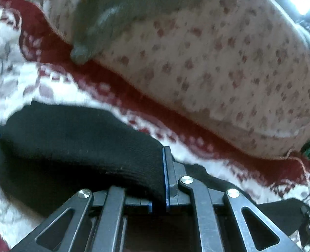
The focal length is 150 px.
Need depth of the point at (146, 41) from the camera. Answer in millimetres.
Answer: 350 mm
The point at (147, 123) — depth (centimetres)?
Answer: 31.5 cm
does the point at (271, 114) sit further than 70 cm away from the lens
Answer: no
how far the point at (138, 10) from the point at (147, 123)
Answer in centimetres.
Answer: 28.8 cm
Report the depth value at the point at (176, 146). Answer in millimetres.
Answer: 309 mm
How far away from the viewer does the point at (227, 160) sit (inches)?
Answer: 14.3 in
